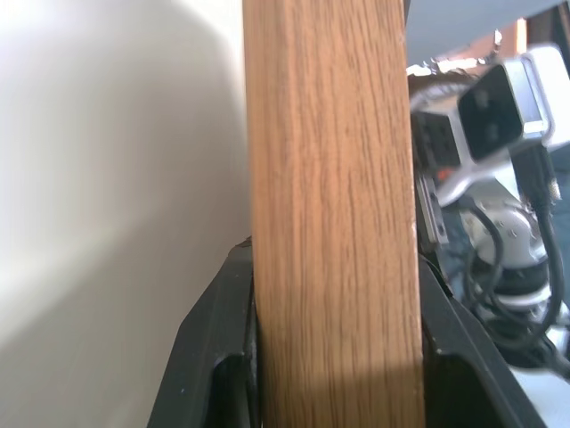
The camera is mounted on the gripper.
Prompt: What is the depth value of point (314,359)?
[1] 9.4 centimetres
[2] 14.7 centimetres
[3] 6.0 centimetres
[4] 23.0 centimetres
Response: [3] 6.0 centimetres

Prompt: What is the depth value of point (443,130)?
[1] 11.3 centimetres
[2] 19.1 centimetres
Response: [2] 19.1 centimetres

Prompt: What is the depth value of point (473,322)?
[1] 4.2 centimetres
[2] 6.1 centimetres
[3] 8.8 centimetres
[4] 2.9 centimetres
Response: [2] 6.1 centimetres

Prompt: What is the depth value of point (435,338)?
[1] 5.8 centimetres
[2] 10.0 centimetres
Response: [1] 5.8 centimetres

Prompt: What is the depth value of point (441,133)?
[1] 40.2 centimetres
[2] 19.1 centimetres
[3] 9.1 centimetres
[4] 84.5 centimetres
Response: [2] 19.1 centimetres

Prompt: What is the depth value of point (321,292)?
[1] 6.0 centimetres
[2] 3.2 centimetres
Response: [1] 6.0 centimetres

